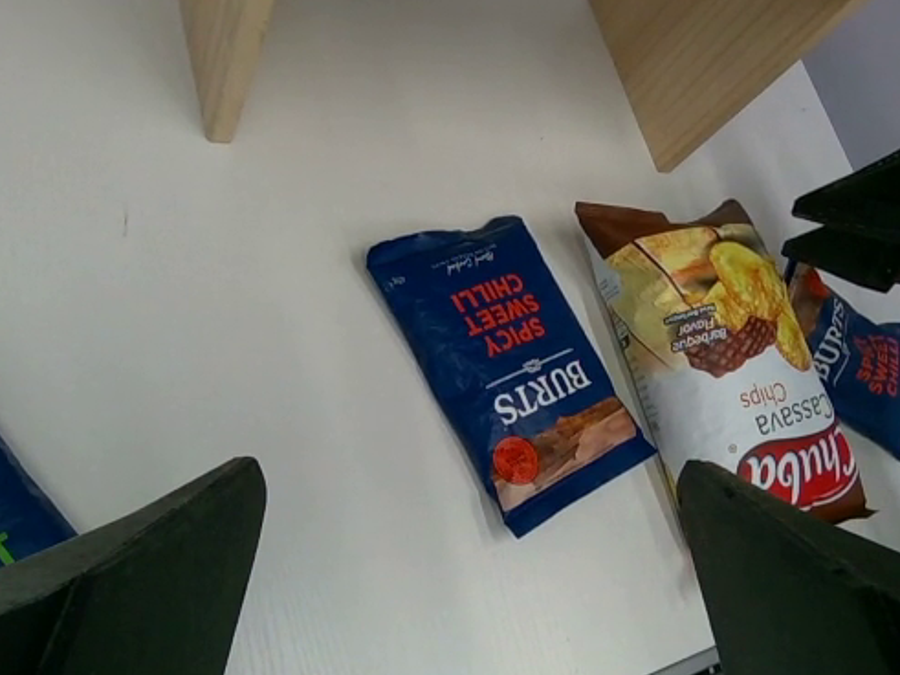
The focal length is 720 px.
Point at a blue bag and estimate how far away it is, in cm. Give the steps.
Position in the image: (515, 376)
Edges: (433, 232), (584, 494)
Size in pixels = √((584 - 433)² + (494 - 232)²) = 302 px
True size ≈ 19.6 cm
Distance from the camera = focal length × true size / size in pixels = 720 × 19.6 / 302 = 46.7 cm
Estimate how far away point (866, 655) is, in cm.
7.9
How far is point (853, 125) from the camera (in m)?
0.887
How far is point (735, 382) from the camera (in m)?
0.473
